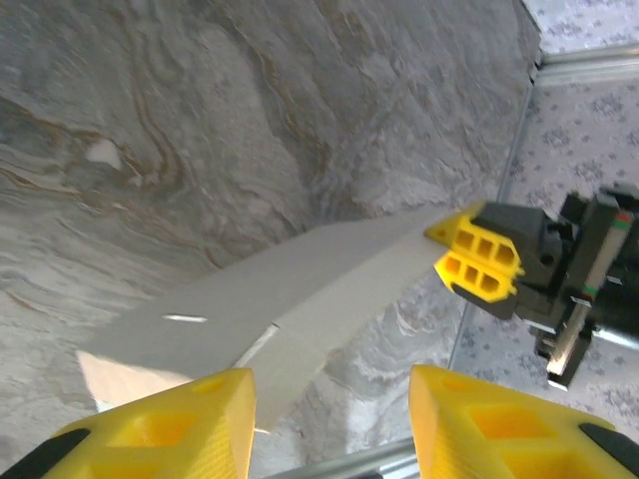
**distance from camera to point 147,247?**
Looks like 0.302 m.

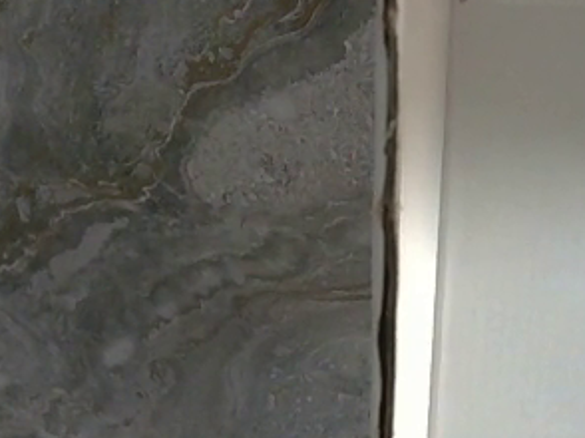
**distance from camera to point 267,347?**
Looks like 0.389 m.

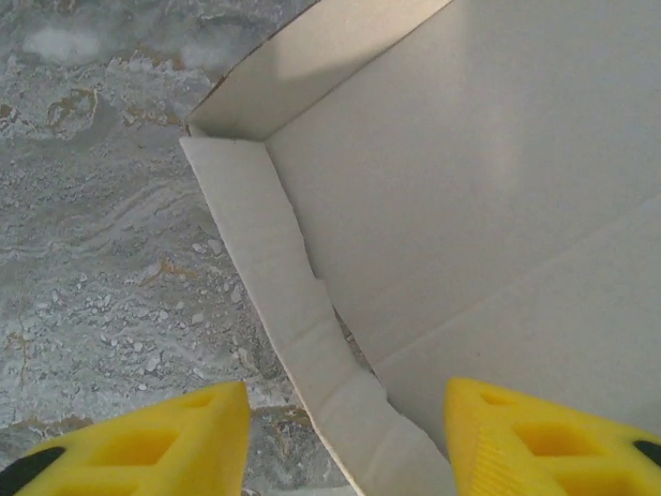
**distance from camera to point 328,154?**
Looks like 0.126 m.

